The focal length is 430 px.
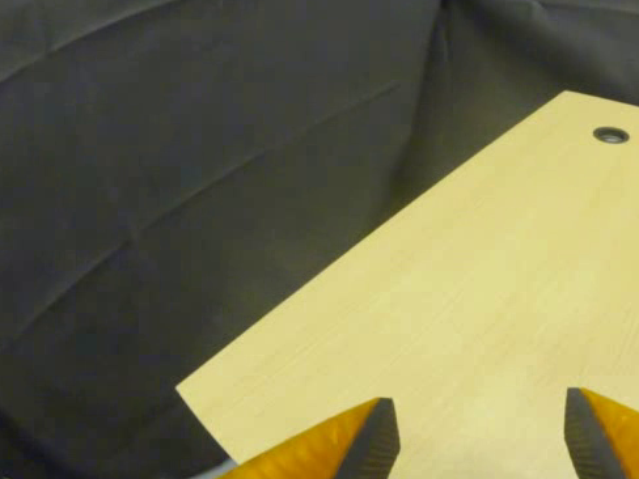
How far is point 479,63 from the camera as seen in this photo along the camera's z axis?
3.126ft

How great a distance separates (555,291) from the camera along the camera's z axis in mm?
337

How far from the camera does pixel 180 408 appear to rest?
0.801m

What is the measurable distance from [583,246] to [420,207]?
0.661ft

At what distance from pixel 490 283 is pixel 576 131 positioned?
40.7 cm

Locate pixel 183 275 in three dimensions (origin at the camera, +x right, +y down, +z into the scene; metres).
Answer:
(-0.252, 0.073, 0.735)

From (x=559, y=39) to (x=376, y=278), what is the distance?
0.793 metres

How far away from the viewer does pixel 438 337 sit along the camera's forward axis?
1.121ft

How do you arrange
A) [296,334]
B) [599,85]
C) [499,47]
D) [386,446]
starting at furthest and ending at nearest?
[499,47] → [599,85] → [296,334] → [386,446]

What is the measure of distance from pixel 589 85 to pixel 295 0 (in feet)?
2.224

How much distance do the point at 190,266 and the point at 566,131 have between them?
2.298 ft

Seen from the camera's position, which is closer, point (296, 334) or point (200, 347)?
point (296, 334)

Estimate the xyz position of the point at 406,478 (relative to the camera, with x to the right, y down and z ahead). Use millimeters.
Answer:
(44, 192, 249)

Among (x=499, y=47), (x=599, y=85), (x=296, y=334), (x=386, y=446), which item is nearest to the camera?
(x=386, y=446)

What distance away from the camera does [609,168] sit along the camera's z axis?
0.463 meters

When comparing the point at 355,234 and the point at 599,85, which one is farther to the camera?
the point at 355,234

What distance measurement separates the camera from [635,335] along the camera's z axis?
0.884 feet

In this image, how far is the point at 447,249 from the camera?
0.425 metres

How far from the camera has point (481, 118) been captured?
1047mm

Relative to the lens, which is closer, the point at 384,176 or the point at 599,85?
the point at 599,85

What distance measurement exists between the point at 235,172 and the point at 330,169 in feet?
0.786

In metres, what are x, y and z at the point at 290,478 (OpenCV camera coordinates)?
(-0.014, 0.071, 0.096)

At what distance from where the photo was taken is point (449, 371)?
31.0cm
